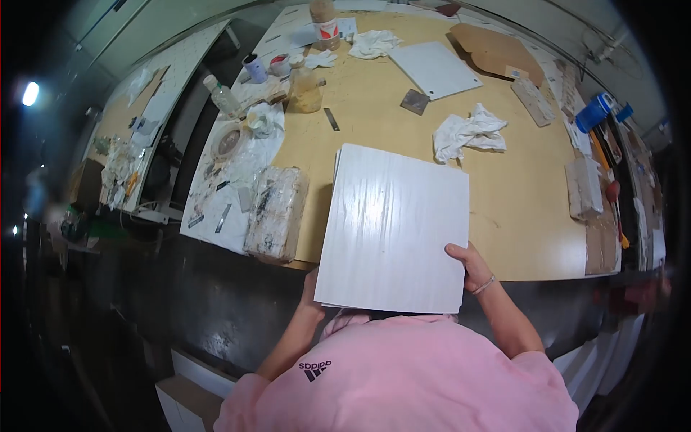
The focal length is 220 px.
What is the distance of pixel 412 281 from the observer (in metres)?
0.357

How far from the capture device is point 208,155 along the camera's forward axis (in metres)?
0.674

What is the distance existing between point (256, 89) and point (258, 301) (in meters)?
1.310

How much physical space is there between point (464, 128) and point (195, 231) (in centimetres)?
87.7

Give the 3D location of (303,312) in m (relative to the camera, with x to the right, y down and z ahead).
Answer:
(-0.075, 0.189, 0.373)

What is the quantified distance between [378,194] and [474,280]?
0.249m

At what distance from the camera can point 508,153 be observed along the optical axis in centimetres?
54.9

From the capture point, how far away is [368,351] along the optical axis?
0.233 meters

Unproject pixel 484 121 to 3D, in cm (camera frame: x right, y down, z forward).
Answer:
(41.4, -26.0, 51.6)

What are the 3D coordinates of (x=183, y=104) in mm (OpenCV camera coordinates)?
(-1240, -820, 1227)

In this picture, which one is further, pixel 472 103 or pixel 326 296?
pixel 472 103

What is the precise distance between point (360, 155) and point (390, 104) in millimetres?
325

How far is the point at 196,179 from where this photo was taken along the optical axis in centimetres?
65.2

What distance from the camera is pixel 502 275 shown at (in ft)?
1.642

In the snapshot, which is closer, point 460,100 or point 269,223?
point 269,223

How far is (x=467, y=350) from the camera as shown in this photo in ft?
0.667

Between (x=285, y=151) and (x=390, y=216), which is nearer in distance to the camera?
(x=390, y=216)

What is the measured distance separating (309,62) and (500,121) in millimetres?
694

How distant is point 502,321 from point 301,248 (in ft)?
1.589

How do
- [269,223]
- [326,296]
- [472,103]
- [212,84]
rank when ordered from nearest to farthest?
[326,296] < [269,223] < [212,84] < [472,103]

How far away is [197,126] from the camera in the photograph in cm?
152.5

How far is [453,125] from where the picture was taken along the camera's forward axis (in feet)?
1.816

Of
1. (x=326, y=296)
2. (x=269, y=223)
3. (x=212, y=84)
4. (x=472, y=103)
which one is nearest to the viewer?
(x=326, y=296)
